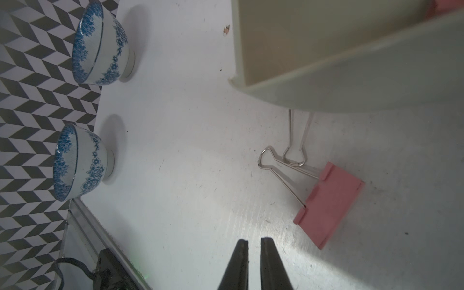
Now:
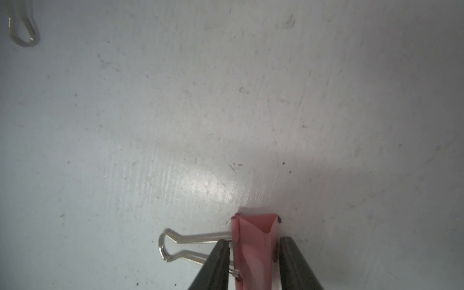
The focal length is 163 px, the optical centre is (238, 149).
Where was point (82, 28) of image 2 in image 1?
[353, 161]
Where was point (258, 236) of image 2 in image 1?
moved
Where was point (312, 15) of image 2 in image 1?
out of view
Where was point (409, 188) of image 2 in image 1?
out of view
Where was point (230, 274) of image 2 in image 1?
moved
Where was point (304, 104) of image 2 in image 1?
out of view
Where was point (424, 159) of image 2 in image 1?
out of view
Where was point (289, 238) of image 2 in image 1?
moved
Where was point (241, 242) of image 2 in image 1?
moved
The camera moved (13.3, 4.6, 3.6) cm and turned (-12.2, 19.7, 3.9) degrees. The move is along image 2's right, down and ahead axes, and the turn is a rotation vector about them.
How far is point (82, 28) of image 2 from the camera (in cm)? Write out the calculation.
Same point in image 1: (353, 161)
Lens distortion: small, but non-square pixels can throw off triangulation
Estimated depth ≈ 9.8 cm
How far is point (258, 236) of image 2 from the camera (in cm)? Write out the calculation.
Same point in image 1: it moved, so can't triangulate
Estimated depth ≈ 8.1 cm
